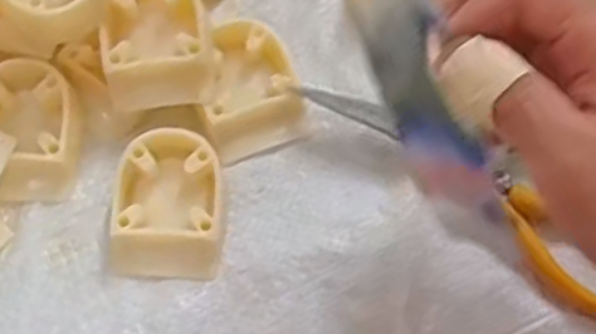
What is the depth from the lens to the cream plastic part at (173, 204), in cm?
34.6
